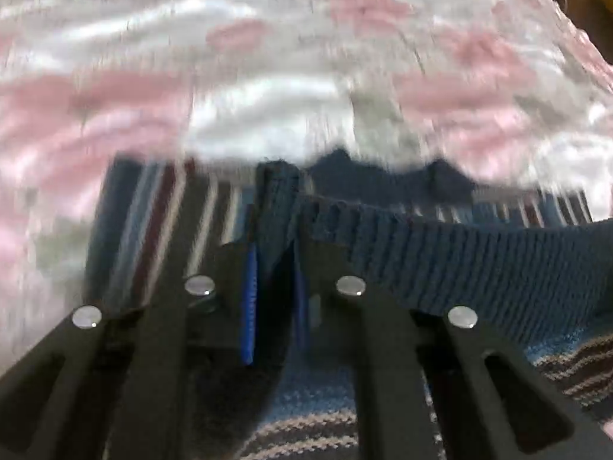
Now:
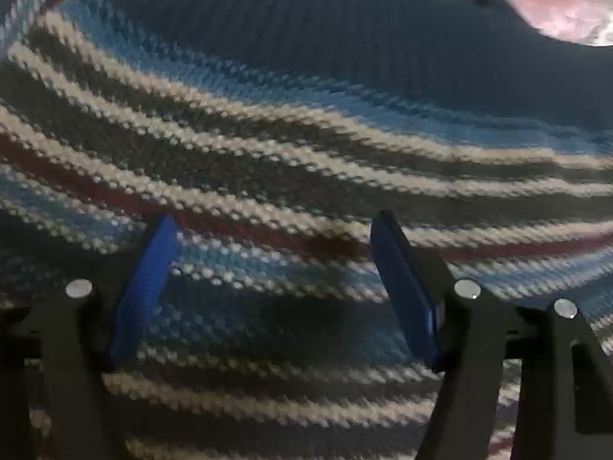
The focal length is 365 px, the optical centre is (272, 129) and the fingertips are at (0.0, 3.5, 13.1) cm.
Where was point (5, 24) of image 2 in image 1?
[130, 210]
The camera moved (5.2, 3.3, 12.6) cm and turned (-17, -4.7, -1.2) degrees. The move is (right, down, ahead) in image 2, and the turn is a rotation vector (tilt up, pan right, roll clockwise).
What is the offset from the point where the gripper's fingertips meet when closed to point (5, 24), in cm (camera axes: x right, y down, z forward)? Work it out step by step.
In image 1: (130, 210)
Lens distortion: too large to triangulate
Estimated depth: about 14.5 cm
Right of the camera: about -13.8 cm
Down from the camera: about -5.4 cm
From the fingertips = (right, down, depth) - fingertips = (-13.8, -5.4, 14.5) - (0.0, 3.5, 13.1) = (-13.8, -8.9, 1.4) cm
Would the fingertips close on that exact spot? no
